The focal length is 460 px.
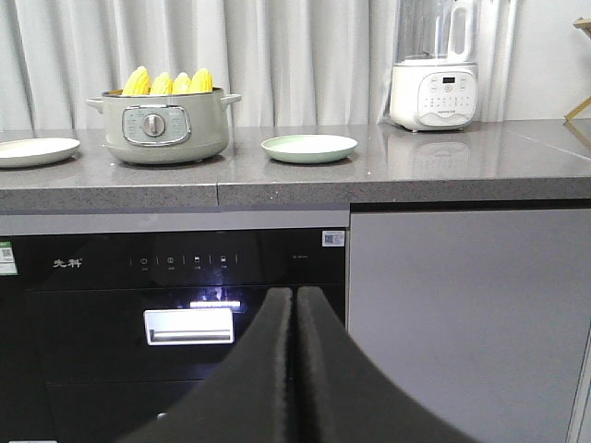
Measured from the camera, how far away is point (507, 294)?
853 millimetres

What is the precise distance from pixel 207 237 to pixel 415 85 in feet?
2.20

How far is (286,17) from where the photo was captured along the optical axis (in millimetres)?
1294

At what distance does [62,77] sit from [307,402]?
4.896 ft

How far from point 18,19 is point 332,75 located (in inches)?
35.09

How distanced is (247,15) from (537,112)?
2.924ft

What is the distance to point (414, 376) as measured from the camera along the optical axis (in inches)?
36.01

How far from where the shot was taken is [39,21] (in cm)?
128.7

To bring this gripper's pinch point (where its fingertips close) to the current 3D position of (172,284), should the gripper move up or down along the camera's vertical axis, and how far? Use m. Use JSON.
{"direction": "down", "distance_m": 0.112}

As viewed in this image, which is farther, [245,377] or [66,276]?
[66,276]

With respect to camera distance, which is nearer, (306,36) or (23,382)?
(23,382)

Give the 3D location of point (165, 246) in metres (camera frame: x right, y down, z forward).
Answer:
(-0.231, 0.070, 0.822)

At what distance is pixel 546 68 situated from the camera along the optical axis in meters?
1.32

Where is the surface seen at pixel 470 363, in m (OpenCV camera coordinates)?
(0.341, 0.304, 0.904)

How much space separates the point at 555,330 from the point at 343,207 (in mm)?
479

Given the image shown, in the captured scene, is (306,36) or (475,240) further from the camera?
(306,36)

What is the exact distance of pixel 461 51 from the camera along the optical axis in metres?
1.16

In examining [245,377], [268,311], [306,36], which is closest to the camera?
[245,377]

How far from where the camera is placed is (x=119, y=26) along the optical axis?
4.177 feet

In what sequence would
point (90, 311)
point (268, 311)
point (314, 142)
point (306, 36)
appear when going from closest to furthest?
point (268, 311) → point (90, 311) → point (314, 142) → point (306, 36)

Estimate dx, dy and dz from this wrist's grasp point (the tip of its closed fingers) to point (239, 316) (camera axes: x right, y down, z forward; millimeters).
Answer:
(-105, 175, 750)

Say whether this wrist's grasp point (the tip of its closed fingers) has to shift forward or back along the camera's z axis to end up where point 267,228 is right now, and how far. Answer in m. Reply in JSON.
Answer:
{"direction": "forward", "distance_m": 0.691}

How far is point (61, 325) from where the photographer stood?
87.1 centimetres

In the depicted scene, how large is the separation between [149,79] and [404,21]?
0.70 m

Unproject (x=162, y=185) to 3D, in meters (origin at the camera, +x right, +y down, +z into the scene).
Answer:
(-0.223, -0.037, 0.770)

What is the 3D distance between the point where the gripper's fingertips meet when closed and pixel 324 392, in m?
0.05

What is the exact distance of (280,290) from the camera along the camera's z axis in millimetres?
113
